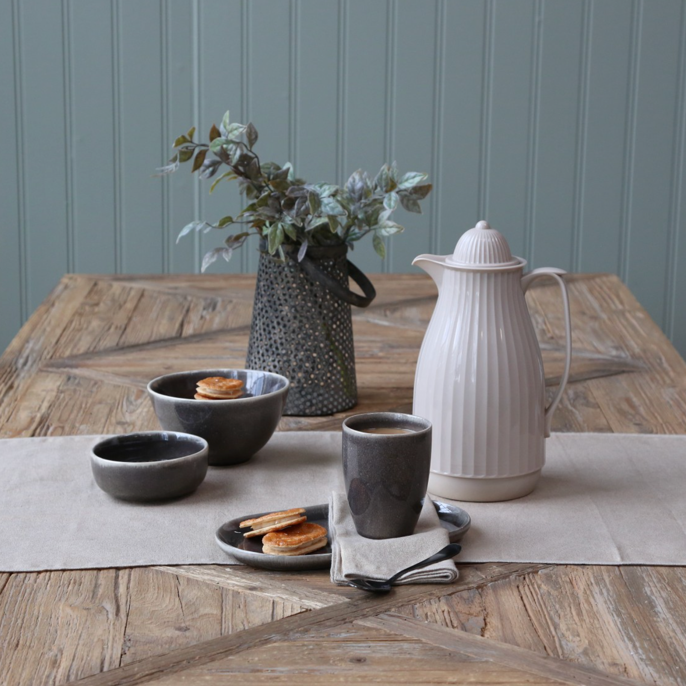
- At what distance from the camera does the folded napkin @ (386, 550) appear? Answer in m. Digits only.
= 1.27
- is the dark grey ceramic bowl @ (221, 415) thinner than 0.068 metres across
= No
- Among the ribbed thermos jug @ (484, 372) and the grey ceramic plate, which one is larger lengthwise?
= ribbed thermos jug
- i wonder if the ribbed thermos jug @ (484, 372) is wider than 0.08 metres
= Yes
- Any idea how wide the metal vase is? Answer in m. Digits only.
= 0.12
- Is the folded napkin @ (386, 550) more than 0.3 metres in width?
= No
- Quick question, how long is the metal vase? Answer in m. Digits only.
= 0.20
